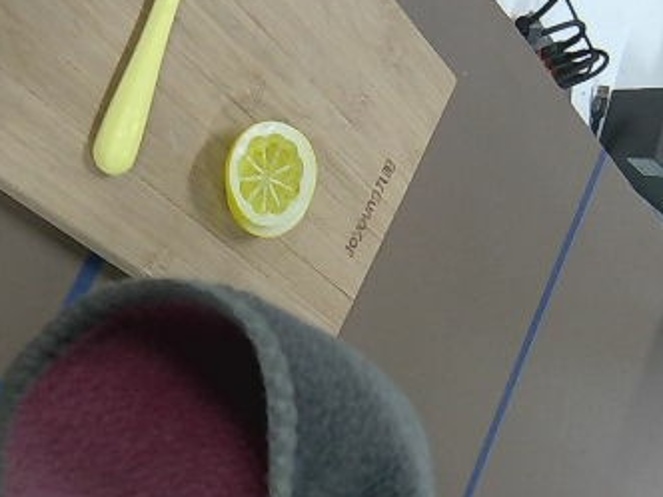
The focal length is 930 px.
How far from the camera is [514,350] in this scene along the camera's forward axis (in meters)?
0.755

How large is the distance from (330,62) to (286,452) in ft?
1.389

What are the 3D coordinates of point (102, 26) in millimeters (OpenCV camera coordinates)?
(-109, -106, 446)

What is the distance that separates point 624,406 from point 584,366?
3.85 inches

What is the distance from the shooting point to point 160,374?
0.185 m

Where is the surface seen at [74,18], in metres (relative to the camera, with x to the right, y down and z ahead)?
(-0.120, -0.107, 0.435)

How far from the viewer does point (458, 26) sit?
661 millimetres

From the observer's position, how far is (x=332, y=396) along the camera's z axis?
0.165 m

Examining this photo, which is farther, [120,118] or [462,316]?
[462,316]

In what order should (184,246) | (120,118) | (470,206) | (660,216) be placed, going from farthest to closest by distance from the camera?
1. (660,216)
2. (470,206)
3. (184,246)
4. (120,118)

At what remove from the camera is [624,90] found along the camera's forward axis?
3.331 feet

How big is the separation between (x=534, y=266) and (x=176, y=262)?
1.206ft

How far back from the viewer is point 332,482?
0.164 m

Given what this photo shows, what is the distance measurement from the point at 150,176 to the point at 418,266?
0.803 ft

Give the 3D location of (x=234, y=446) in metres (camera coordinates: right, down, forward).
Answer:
(-0.019, 0.039, 0.180)

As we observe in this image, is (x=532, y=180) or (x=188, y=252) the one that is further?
(x=532, y=180)

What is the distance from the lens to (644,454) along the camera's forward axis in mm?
941

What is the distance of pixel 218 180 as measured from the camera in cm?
50.4

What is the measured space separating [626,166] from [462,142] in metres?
0.403

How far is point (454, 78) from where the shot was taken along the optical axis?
25.19 inches

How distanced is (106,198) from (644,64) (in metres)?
0.784

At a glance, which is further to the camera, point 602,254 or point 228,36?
point 602,254

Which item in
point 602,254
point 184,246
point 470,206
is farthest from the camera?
point 602,254
